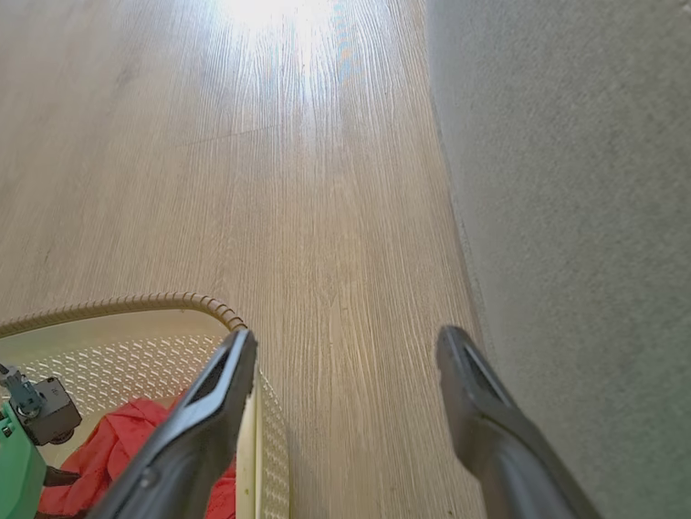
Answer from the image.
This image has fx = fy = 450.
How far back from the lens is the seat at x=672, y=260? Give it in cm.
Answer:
11.4 centimetres
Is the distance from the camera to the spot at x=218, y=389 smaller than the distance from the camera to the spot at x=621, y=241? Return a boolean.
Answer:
true
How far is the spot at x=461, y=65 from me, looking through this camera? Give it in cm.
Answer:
28.6 centimetres
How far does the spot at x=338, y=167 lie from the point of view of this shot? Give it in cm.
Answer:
58.1 centimetres
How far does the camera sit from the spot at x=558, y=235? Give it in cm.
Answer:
17.1 centimetres
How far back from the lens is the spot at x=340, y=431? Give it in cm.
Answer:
40.1 centimetres
